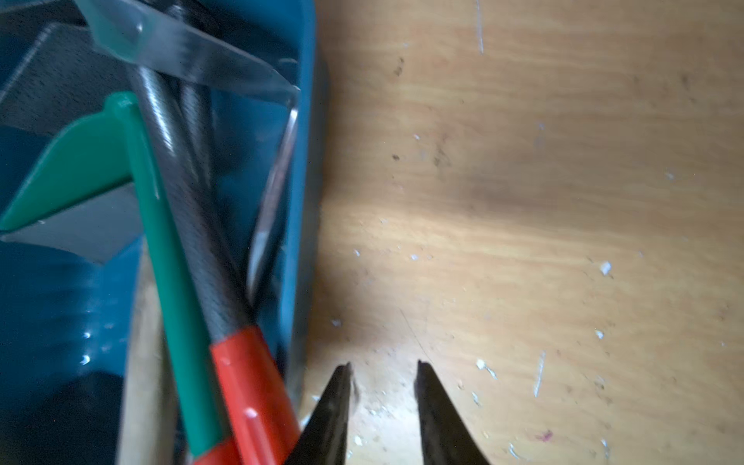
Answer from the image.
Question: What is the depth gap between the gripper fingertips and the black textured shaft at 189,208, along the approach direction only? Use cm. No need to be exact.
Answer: approx. 6 cm

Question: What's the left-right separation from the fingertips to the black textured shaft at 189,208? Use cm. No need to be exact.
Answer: 10 cm left

